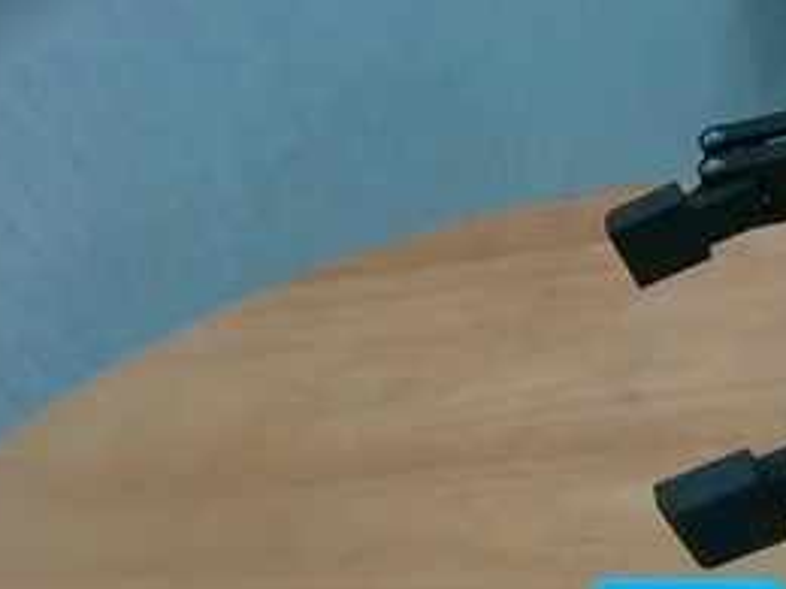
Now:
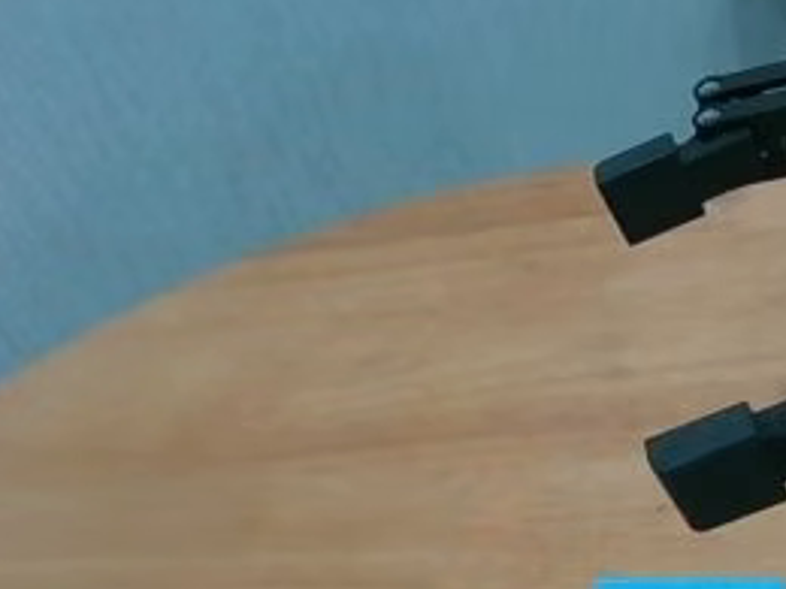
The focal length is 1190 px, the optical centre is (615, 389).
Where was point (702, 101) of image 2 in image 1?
[708, 149]
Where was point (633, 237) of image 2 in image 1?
[643, 281]
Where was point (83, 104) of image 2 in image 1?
[113, 137]
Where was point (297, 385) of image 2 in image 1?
[325, 411]
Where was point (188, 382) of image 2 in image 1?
[220, 408]
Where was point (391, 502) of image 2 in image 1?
[417, 526]
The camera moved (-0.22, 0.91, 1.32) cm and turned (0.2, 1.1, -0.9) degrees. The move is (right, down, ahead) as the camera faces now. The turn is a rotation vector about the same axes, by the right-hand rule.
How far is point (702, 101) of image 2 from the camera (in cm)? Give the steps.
Same point in image 1: (708, 149)
Lens distortion: small
Corrected for the turn = (708, 149) rotated by (-0.2, -1.1, 0.9) degrees = (689, 155)
Shift in y = 155 − 101 = 54 px
Pixels from centre = 155 − 389 = -234 px
Depth = (focal length × move down − pixels from centre × move ahead) ÷ shift = (1190 × 0.91 − (-234) × 1.32) ÷ 54 = (1082.9 − (-308.88)) ÷ 54 = 1391.78 ÷ 54 = 25.8 cm
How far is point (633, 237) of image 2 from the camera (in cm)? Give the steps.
Same point in image 1: (643, 281)
Lens distortion: small
Corrected for the turn = (643, 281) rotated by (-0.2, -1.1, 0.9) degrees = (622, 285)
Shift in y = 285 − 237 = 48 px
Pixels from centre = 285 − 389 = -104 px
Depth = (focal length × move down − pixels from centre × move ahead) ÷ shift = (1190 × 0.91 − (-104) × 1.32) ÷ 48 = (1082.9 − (-137.28)) ÷ 48 = 1220.18 ÷ 48 = 25.4 cm
